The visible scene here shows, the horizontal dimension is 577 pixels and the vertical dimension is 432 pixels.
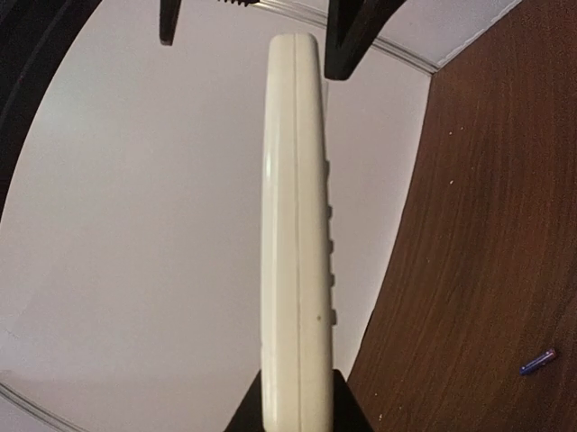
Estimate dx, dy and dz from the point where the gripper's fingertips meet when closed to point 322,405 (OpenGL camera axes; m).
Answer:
(0.004, 0.014, 0.036)

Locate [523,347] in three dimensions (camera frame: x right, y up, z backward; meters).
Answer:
(0.231, -0.125, -0.232)

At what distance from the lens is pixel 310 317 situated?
6.2cm

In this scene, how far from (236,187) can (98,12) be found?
0.679 metres

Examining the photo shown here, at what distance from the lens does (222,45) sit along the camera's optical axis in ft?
2.078

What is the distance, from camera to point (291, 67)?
8.1 centimetres

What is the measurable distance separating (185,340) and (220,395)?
0.500 ft

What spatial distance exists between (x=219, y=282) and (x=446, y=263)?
439mm

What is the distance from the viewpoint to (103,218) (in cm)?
58.0

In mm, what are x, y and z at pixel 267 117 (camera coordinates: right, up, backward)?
(-8, 29, -78)

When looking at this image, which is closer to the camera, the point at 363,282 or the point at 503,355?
the point at 503,355

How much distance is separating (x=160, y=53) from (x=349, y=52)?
70.7 cm

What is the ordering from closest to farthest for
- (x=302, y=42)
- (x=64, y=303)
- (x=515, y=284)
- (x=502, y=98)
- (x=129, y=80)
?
(x=302, y=42), (x=515, y=284), (x=502, y=98), (x=64, y=303), (x=129, y=80)

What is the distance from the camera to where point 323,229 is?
0.224 ft

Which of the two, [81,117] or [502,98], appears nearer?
[502,98]

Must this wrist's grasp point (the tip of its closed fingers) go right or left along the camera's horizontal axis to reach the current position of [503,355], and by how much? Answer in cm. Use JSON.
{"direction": "right", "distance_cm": 22.1}

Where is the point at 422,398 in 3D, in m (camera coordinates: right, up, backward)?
(0.176, -0.241, -0.351)

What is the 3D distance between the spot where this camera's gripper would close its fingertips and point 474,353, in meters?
0.309

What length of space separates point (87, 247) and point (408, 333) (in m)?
0.674

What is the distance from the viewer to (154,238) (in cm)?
59.8

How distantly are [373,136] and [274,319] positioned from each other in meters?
0.672

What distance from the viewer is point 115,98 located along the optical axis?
23.21 inches

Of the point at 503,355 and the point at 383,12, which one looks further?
the point at 503,355

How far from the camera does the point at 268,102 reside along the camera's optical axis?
3.13 inches

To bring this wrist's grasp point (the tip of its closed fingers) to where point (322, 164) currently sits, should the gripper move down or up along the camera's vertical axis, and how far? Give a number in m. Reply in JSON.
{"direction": "up", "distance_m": 0.068}

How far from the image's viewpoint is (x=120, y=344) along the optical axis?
57.4cm

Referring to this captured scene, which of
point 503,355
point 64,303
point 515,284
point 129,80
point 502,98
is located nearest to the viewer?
point 503,355
